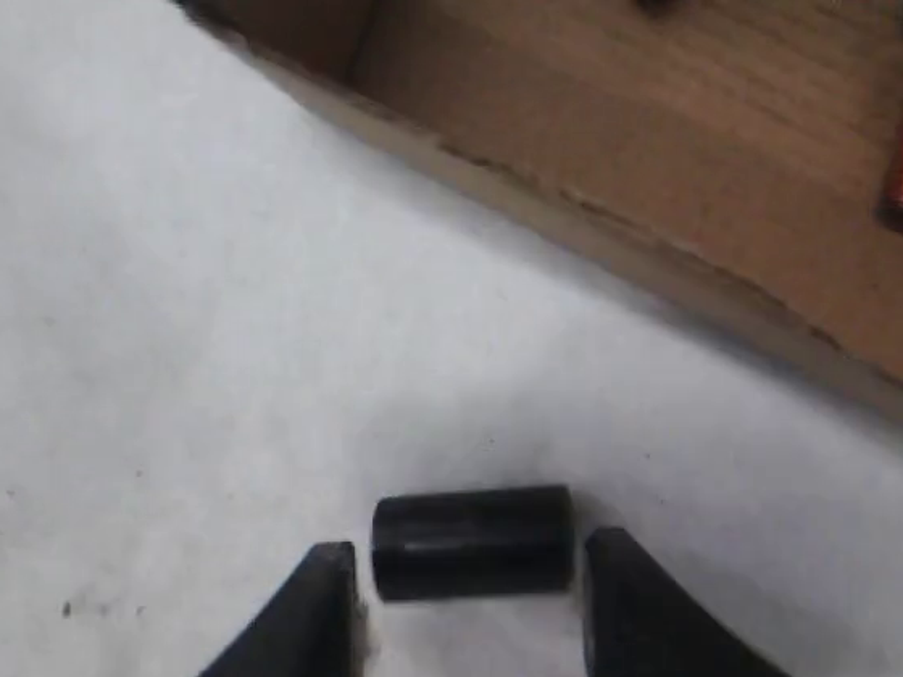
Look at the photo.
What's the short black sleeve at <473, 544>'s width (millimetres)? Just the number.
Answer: 17
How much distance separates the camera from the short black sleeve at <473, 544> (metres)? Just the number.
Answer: 0.126
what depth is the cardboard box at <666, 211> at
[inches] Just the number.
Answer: 5.3
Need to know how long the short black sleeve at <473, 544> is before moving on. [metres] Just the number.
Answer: 0.033
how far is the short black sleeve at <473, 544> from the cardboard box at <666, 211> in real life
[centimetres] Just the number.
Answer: 6.4
